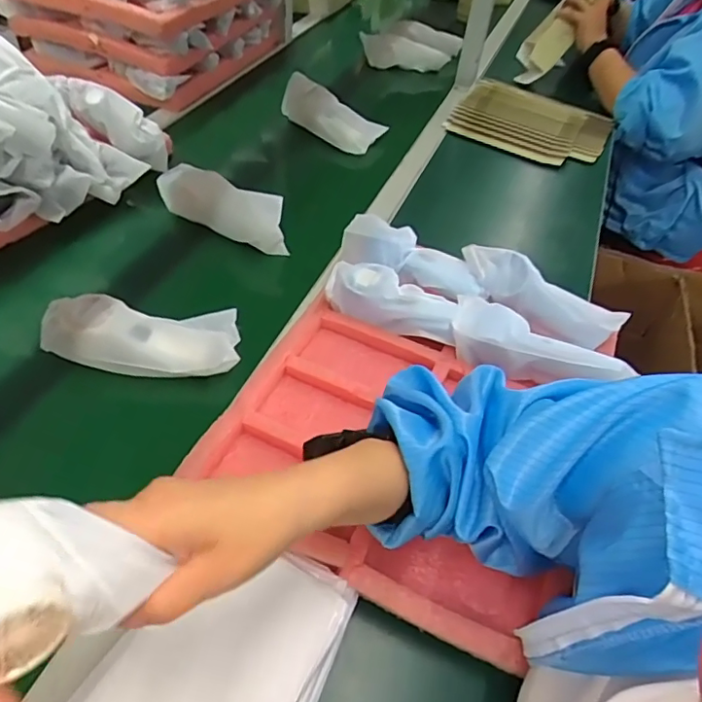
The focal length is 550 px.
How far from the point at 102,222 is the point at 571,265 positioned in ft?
2.271

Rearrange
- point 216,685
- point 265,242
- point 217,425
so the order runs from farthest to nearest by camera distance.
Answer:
point 265,242 > point 217,425 > point 216,685

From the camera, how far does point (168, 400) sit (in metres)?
0.639

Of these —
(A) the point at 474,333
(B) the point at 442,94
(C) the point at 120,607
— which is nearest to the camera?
(C) the point at 120,607

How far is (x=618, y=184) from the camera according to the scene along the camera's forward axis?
1275mm

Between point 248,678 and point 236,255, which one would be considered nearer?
point 248,678

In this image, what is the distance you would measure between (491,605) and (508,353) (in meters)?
0.246

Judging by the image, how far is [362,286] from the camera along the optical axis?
60.2cm

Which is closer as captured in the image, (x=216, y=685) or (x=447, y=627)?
(x=216, y=685)

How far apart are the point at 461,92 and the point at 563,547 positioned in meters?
1.130

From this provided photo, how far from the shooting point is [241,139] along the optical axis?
4.448ft

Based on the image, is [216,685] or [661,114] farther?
[661,114]

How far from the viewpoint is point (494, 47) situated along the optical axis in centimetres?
179.4

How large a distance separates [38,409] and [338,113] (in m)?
0.689

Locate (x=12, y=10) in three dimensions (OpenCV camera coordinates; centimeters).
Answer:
(-59.3, -59.6, 95.5)

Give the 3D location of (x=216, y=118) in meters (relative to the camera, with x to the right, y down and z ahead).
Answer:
(-0.311, -0.537, 1.259)

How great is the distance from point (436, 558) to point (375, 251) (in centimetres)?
35.0

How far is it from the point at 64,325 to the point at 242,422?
209mm

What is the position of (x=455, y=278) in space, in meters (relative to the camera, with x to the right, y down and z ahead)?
(0.123, -0.085, 0.643)

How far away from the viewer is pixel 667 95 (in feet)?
3.635

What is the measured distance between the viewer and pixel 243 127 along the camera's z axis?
133.5 centimetres

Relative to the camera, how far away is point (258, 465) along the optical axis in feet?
1.697

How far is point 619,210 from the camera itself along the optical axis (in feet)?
4.422
